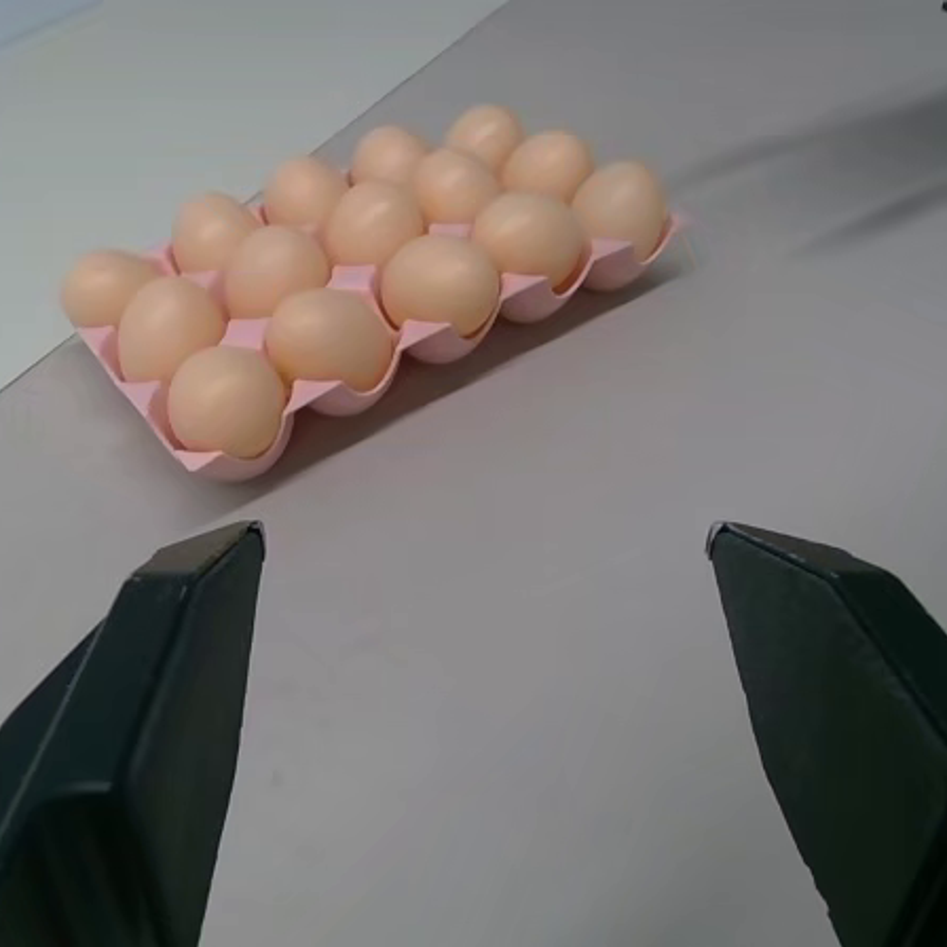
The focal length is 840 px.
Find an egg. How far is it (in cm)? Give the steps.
Pixel: (330, 332)
Opposite edges: (267, 328), (393, 347)
Apparent size = √((393 - 267)² + (347 - 328)²) = 127 px
Physical size ≈ 4.3 cm
Depth = focal length × physical size / apparent size = 840 × 4.3 / 127 = 28.4 cm
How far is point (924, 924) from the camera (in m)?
0.066
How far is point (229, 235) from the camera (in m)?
0.333
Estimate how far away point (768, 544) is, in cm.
9.2
